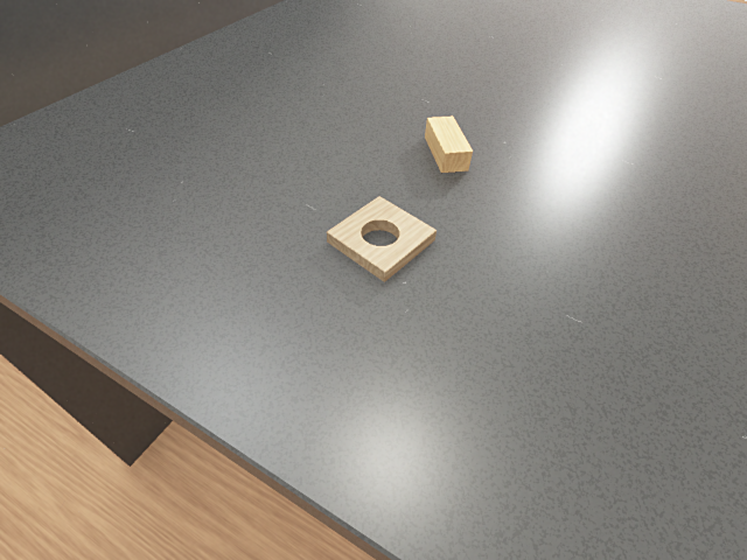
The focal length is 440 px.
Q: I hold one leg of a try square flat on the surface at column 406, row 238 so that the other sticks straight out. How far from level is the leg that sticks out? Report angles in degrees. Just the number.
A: 90
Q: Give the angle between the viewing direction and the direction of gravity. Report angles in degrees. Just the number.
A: 41
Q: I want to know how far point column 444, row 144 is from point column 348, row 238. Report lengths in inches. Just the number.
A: 5.7
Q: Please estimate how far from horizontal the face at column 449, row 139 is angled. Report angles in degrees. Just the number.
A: 0
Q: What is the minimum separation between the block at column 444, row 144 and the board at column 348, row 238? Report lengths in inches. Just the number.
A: 3.0
